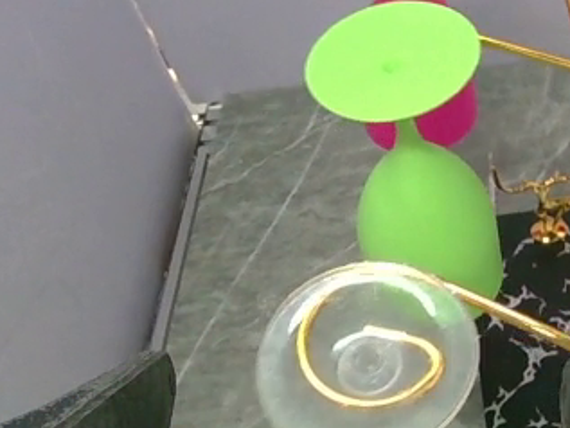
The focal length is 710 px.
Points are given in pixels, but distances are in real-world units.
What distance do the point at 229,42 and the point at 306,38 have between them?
78 mm

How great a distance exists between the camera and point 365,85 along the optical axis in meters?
0.30

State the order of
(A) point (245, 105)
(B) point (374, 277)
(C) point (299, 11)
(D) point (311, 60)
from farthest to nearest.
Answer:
1. (A) point (245, 105)
2. (C) point (299, 11)
3. (D) point (311, 60)
4. (B) point (374, 277)

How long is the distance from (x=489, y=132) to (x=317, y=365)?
0.49 metres

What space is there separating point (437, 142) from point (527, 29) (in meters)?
0.27

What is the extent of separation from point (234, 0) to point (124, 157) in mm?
182

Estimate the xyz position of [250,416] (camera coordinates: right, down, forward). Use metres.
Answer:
(-0.026, 0.157, 0.542)

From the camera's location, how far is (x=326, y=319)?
0.752 ft

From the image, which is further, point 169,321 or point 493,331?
point 169,321

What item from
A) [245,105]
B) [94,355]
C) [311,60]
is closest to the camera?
[311,60]

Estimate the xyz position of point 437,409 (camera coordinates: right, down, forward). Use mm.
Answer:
(44, 57, 198)

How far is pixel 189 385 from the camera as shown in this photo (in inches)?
22.60

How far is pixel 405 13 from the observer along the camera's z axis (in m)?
0.32

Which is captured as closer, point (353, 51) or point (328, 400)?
point (328, 400)

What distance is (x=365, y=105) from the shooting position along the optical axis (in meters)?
0.29

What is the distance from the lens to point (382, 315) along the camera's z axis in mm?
225

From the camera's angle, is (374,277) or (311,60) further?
(311,60)

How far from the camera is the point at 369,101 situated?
0.29 meters

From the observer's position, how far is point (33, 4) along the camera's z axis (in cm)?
55.1

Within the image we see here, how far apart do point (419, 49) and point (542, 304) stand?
280 millimetres

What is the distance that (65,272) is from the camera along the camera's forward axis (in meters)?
0.55

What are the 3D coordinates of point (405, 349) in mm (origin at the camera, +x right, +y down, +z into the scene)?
(38, 42, 216)

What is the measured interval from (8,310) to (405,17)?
32.4cm
